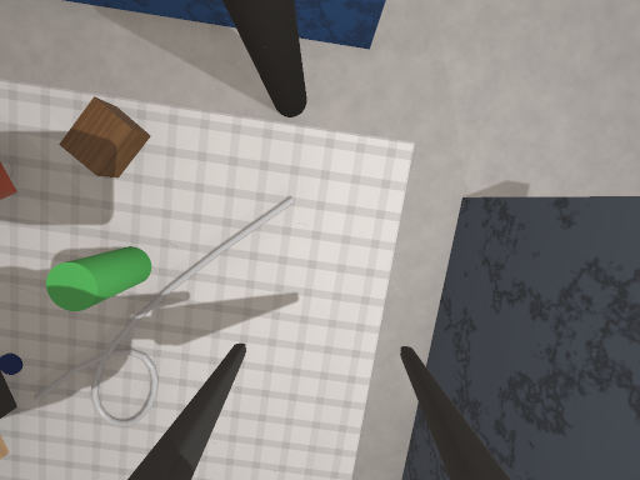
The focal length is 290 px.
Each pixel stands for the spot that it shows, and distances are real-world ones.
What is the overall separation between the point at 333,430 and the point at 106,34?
103.1 cm

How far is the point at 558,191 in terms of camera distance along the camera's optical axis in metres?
0.808

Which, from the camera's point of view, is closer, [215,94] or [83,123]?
[83,123]

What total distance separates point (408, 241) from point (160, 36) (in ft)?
2.825

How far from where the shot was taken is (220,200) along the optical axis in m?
0.217

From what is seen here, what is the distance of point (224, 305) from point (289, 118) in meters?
0.671

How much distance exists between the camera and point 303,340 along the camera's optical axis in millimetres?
233

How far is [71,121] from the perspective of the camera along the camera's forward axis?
0.209 meters

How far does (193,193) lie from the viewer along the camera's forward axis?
8.50 inches

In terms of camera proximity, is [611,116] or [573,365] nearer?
[573,365]

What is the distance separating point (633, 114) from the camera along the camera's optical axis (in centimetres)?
77.9

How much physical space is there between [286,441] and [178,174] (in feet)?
0.777

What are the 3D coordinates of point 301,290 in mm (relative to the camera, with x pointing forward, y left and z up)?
(227, 14, -40)

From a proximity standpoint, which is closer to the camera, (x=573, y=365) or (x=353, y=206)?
(x=353, y=206)

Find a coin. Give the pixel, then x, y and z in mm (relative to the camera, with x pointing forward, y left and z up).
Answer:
(10,364), at (234, 251, -101)

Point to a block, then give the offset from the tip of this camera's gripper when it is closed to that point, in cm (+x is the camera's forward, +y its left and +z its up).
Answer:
(104,139), offset (5.9, 14.3, 11.6)

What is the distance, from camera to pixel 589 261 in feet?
1.359

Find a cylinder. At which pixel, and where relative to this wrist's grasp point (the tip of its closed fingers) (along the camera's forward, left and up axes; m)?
(96, 278), offset (0.040, 0.133, 0.027)

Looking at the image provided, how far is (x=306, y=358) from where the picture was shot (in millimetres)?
235

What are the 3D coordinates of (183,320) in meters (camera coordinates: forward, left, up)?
(0.230, 0.110, -0.065)
